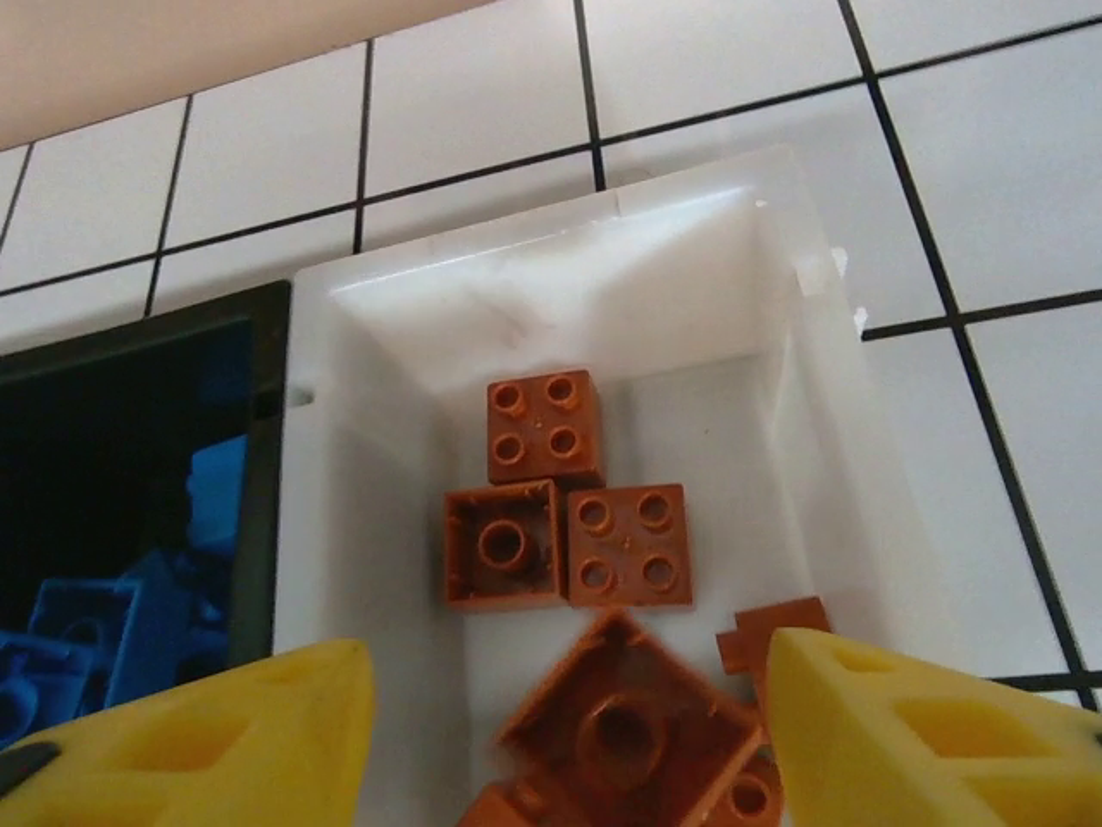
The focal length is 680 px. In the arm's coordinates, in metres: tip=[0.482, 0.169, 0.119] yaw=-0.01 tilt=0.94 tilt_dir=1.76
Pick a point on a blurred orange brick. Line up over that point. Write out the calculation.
Blurred orange brick: at (629, 733)
Where the gripper would land: (649, 703)
Gap right in the image ≈ -0.005 m
Gap up in the image ≈ -0.006 m
Image right, in the arm's axes = (cos(yaw), sin(yaw)) = (cos(-0.01), sin(-0.01)) = (1.000, -0.010)
Image up, in the arm's axes = (-sin(yaw), cos(yaw)) = (0.010, 1.000)
Move = gap right · image right + gap up · image up = -0.005 · (1.000, -0.010) + (-0.006) · (0.010, 1.000) = (-0.005, -0.006) m
Target = tip + move = (0.482, 0.169) + (-0.005, -0.006) = (0.477, 0.163) m
Distance to move = √((-0.005)² + (-0.006)²) = 0.008 m
Lined up before moving (within 0.02 m)? 0.008 < 0.02, so yes
